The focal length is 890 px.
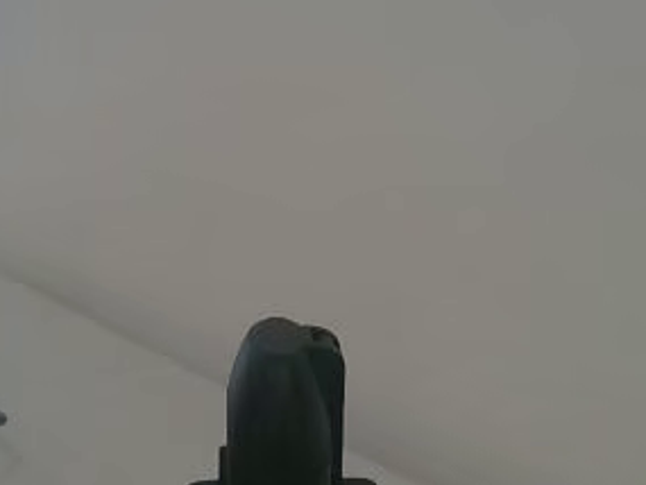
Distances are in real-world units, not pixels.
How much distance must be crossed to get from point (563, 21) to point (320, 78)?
0.131 meters

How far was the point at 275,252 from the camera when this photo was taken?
50.7 centimetres

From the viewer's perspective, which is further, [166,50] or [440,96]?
[166,50]

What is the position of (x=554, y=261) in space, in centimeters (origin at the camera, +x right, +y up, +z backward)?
(10.1, -0.9, -40.6)

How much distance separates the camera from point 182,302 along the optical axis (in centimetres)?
56.1

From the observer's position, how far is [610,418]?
39.8 cm

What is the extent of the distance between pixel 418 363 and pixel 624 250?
12.0 cm

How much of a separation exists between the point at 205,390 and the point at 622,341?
23.3 centimetres

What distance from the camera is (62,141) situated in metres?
0.615

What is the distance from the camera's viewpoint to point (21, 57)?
630 mm

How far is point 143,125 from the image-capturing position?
22.07 inches

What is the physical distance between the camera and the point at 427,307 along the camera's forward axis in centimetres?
44.9

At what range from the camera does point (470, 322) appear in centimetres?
43.6

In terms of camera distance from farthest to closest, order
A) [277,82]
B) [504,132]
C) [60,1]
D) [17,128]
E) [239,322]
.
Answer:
1. [17,128]
2. [60,1]
3. [239,322]
4. [277,82]
5. [504,132]

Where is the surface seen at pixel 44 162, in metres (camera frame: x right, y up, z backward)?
(-0.201, 0.058, -0.632)

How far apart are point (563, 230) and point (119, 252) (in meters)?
0.309

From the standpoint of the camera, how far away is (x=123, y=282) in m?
0.594

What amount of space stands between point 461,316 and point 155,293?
0.224 meters

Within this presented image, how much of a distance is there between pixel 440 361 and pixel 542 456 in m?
0.067

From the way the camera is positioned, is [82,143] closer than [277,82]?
No

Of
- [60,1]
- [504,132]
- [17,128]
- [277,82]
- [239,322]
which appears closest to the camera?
[504,132]

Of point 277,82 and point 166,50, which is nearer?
point 277,82

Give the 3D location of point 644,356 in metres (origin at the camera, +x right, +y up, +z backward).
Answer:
(0.135, -0.049, -0.386)
